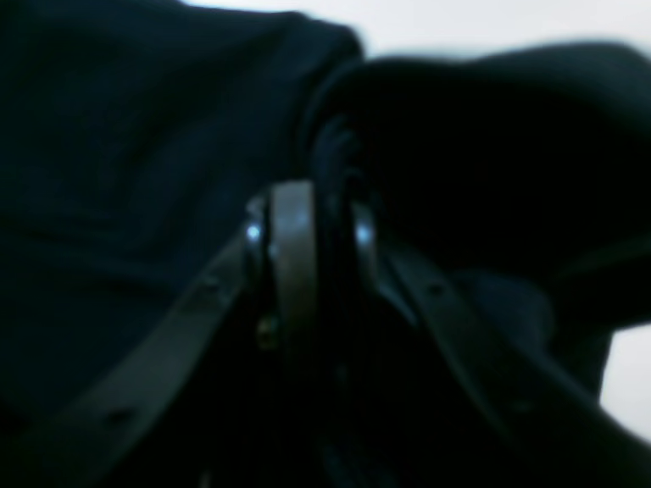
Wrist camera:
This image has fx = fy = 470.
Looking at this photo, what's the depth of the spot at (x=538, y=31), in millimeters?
244 millimeters

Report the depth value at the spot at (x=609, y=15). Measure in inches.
10.0 inches

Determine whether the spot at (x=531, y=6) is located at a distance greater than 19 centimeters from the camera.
Yep

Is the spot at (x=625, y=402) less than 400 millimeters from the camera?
Yep

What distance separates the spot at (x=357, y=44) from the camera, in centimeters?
21.8 centimeters

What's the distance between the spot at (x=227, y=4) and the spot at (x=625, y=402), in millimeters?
272 millimeters

